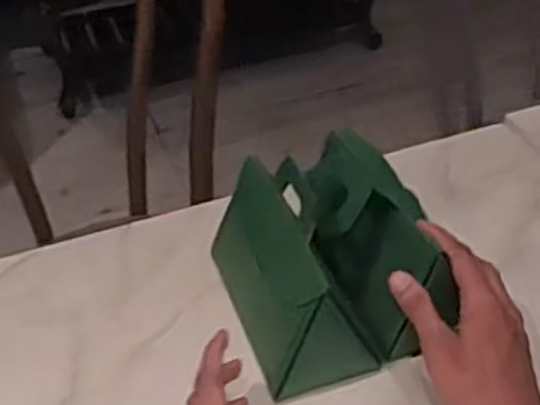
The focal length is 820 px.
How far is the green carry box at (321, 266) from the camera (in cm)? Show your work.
Edges: (252, 157), (348, 381)
Actual span ≈ 18.7 cm
Apparent span = √((348 - 252)² + (381 - 157)²) = 244 px
Depth = focal length × actual span / apparent span = 820 × 18.7 / 244 = 62.8 cm
